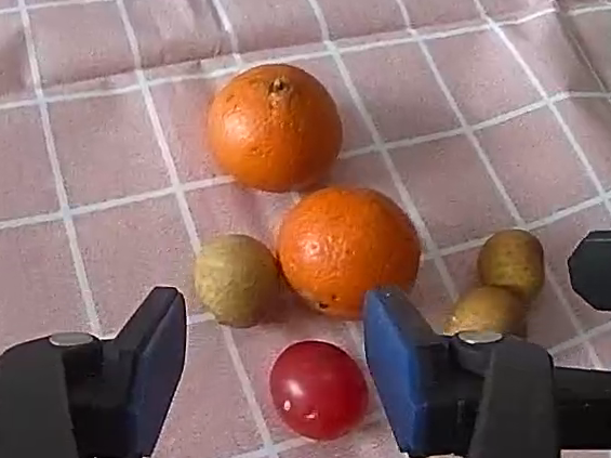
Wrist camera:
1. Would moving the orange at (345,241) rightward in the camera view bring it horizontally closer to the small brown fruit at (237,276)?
no
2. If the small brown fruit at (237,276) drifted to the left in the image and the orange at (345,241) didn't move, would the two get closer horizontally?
no
